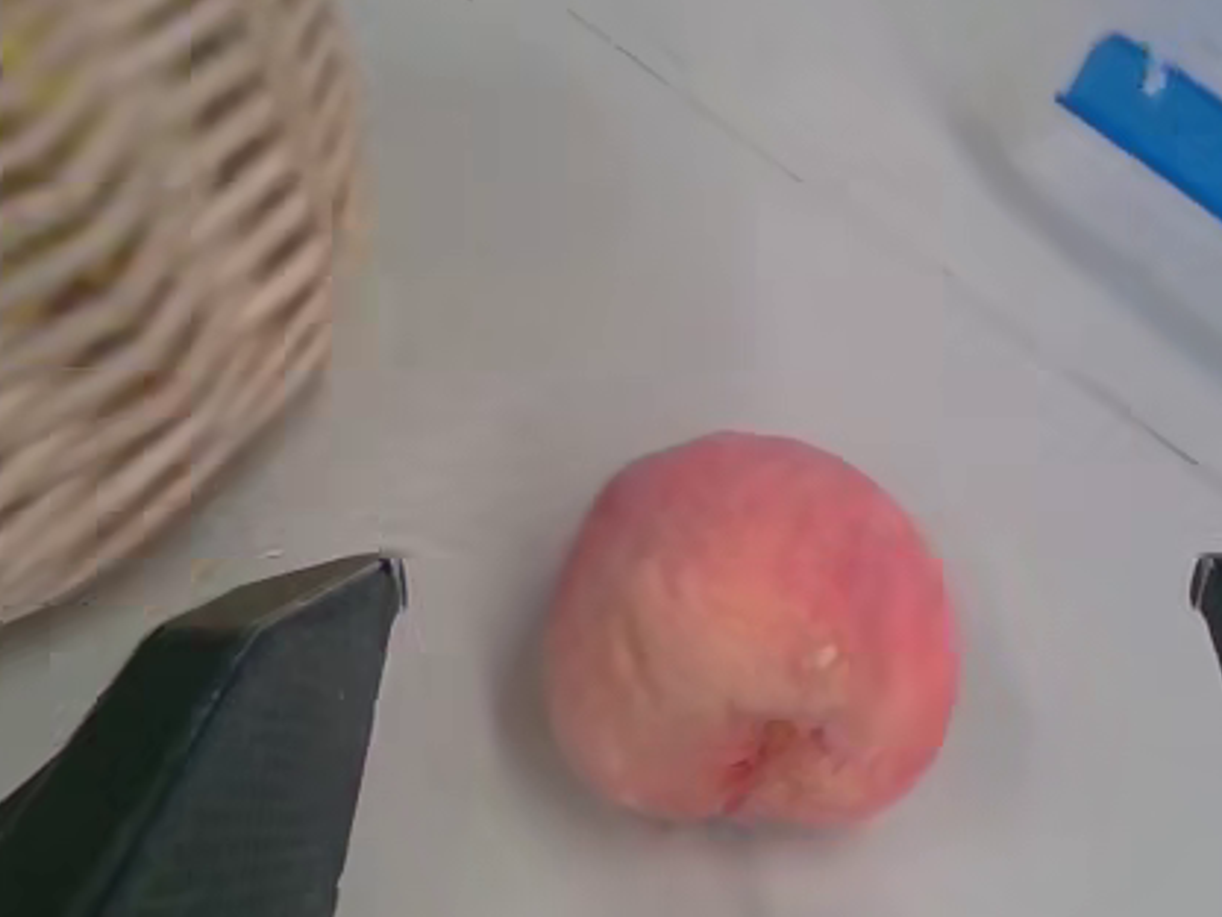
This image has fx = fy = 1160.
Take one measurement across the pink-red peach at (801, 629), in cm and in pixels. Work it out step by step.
Actual size ~ 6.2 cm
Edge pixels: (551, 619), (953, 636)
Apparent size = sqrt((953 - 551)**2 + (636 - 619)**2) = 402 px
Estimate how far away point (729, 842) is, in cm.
19.1
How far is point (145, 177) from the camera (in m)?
0.14
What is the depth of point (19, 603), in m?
0.16
